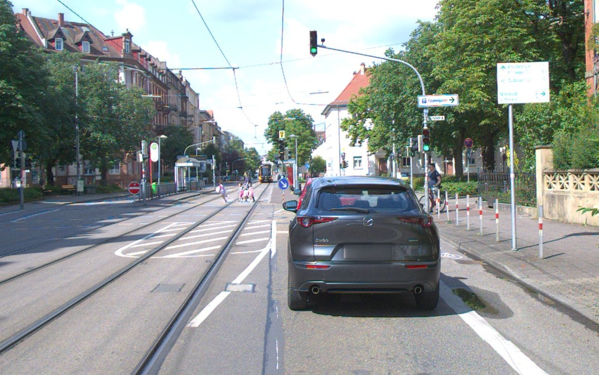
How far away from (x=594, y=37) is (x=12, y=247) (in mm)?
20260

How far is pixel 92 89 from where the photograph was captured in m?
66.5

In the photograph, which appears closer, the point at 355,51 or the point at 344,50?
the point at 344,50

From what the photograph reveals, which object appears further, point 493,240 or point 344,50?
point 344,50

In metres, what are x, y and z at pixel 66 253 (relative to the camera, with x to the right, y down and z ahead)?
(-4.90, 1.31, 14.82)

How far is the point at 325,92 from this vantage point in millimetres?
59685

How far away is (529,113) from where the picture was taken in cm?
2042

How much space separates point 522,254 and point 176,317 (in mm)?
7145

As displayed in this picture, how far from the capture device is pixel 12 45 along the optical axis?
4628cm

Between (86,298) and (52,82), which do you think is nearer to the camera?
(86,298)

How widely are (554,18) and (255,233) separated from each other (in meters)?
20.6

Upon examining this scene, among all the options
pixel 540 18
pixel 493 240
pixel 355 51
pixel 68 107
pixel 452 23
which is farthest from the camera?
pixel 68 107

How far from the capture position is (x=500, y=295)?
9.09 m

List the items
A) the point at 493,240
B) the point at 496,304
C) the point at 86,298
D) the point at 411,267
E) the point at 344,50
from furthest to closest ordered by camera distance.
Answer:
the point at 344,50
the point at 493,240
the point at 86,298
the point at 496,304
the point at 411,267

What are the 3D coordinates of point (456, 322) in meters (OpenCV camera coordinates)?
(1.70, 1.40, 7.39)

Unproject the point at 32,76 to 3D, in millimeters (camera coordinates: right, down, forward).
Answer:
(-17785, -7077, 46929)

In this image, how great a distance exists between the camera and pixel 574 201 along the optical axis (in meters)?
17.8

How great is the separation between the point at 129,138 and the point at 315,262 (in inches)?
2528

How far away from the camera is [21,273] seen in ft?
38.1

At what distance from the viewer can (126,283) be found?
10156 millimetres

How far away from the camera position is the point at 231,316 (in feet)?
25.1

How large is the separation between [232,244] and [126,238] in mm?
3653

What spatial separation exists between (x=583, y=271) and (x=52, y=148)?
53.7 meters
